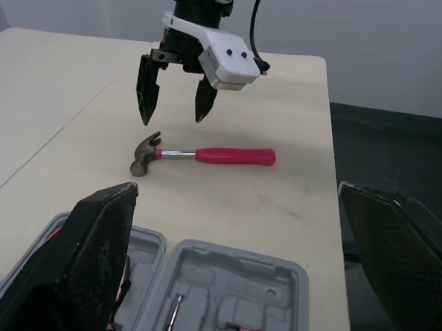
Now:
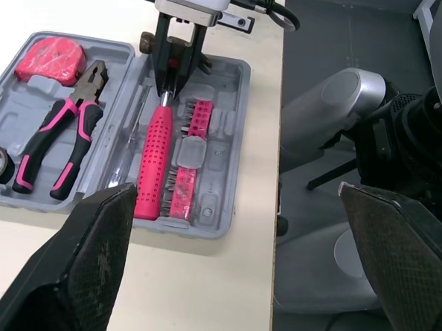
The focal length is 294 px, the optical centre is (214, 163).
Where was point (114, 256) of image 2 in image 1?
on the gripper
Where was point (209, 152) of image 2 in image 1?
out of view
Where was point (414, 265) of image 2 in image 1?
on the gripper
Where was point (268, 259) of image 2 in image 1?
out of view
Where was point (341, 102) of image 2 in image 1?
hidden
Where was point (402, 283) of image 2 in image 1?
on the gripper
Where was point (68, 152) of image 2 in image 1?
out of view
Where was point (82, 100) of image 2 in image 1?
hidden
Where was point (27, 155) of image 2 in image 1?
out of view
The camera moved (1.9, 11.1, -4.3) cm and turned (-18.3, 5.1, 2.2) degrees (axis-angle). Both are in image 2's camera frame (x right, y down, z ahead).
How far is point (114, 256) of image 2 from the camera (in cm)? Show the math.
Match in image 1: it moves with the camera, so can't triangulate
Depth by eye ~ 7.8 cm
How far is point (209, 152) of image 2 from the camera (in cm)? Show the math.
Match in image 1: out of view, so can't triangulate
Depth by eye ~ 27.3 cm
